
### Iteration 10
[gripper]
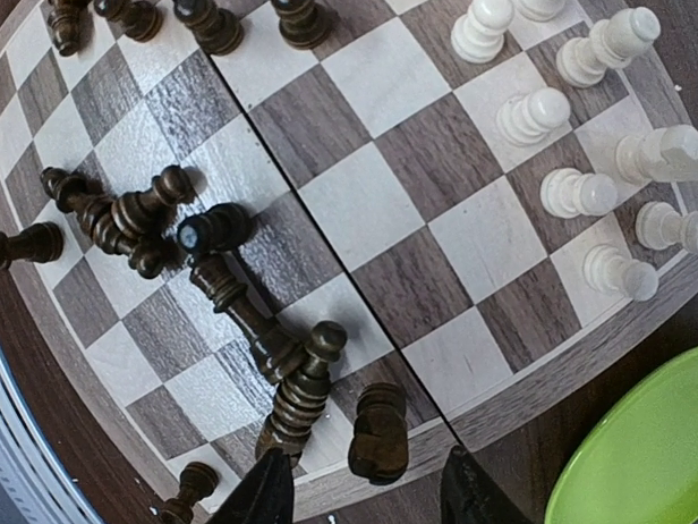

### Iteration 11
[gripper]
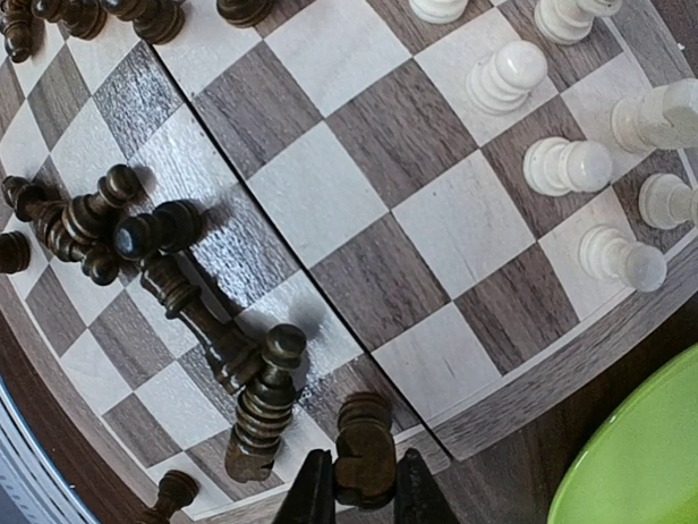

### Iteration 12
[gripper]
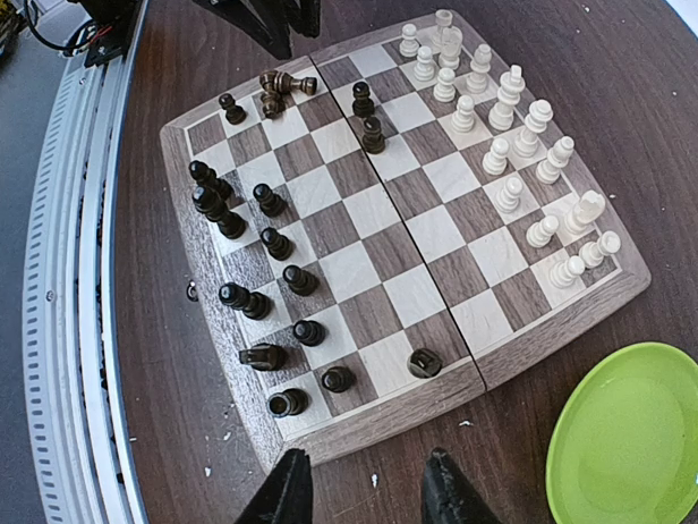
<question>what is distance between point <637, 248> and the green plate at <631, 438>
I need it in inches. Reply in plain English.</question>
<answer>That's roughly 5.6 in.</answer>
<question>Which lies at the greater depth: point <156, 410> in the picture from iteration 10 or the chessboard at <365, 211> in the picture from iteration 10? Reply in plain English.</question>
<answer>point <156, 410> in the picture from iteration 10</answer>
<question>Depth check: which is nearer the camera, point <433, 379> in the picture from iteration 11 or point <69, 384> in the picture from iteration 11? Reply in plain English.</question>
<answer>Point <433, 379> in the picture from iteration 11 is in front.</answer>
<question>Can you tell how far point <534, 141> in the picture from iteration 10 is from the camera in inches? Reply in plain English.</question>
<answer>4.1 in, roughly.</answer>
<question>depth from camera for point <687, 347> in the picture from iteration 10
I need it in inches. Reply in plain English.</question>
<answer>Maybe 5.5 in.</answer>
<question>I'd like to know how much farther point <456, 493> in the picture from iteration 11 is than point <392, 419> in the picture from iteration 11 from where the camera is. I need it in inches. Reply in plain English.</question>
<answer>Point <456, 493> in the picture from iteration 11 is farther by 1.5 in.</answer>
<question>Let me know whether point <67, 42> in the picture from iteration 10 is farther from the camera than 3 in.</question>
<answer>Yes.</answer>
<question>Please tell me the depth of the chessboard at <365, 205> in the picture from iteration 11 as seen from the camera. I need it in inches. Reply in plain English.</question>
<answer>It's about 4.0 in away.</answer>
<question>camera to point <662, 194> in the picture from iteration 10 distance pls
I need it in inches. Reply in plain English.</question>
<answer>About 4.2 in.</answer>
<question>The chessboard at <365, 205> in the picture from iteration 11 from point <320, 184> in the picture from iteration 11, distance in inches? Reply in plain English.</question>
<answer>I get 0.5 in.</answer>
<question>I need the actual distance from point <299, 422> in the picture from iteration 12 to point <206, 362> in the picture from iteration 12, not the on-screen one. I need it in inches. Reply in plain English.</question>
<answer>Around 3.4 in, point to point.</answer>
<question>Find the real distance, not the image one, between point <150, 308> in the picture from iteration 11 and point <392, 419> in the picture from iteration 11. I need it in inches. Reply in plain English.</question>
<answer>It comes to 3.4 in.</answer>
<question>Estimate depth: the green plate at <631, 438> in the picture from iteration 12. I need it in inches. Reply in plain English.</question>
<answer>Around 7.7 in.</answer>
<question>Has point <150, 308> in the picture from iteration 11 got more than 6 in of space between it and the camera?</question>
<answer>No.</answer>
